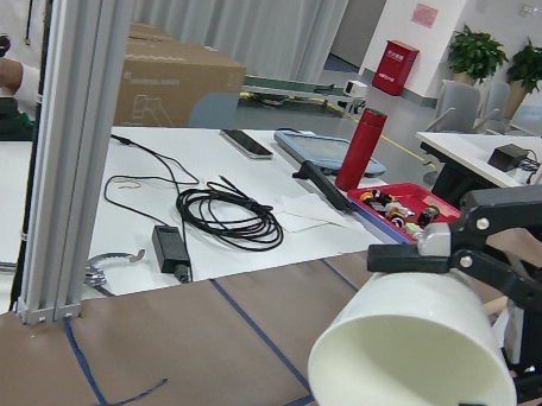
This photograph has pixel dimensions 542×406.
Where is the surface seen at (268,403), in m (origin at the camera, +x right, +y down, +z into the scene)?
(-0.003, 0.222, 0.606)

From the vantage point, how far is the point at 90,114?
52.4 centimetres

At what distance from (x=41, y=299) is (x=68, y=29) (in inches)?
11.50

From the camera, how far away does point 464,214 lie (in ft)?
1.064

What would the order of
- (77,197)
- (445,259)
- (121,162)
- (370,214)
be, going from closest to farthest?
(445,259) < (77,197) < (121,162) < (370,214)

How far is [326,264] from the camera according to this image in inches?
34.39

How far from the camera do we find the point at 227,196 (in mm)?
1077

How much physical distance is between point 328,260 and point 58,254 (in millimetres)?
445

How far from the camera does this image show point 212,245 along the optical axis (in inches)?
37.29

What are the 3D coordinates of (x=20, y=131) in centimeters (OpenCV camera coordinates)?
(-44.9, -12.9, 97.7)

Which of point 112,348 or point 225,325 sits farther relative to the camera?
point 225,325

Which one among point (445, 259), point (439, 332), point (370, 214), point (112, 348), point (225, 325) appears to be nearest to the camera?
point (439, 332)

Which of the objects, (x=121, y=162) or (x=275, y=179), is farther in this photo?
(x=275, y=179)

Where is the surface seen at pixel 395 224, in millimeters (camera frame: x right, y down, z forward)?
(257, 46, 1151)

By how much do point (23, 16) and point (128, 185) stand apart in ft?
1.342

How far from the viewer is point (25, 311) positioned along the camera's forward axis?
0.583 m

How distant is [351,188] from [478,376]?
956 millimetres

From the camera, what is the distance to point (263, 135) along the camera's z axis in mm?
1391

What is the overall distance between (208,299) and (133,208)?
1.051 feet

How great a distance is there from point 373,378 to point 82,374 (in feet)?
1.173

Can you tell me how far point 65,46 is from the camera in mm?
479

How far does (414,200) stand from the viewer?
1.284 m

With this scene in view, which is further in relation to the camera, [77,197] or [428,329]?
[77,197]
